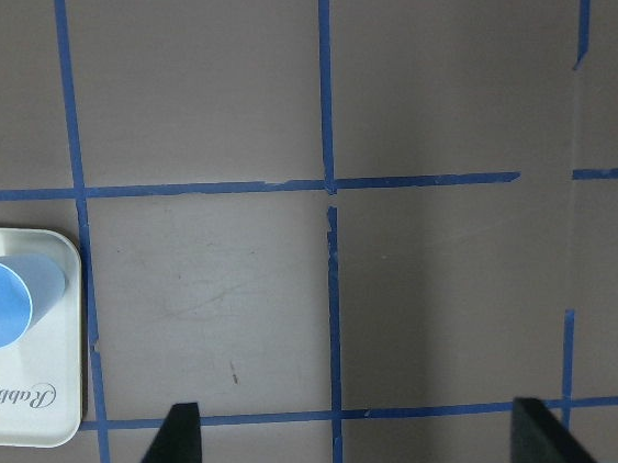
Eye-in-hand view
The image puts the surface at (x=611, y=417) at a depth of 54 centimetres.
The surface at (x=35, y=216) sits 49 centimetres from the camera.
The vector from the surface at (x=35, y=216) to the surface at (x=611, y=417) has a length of 63 centimetres.
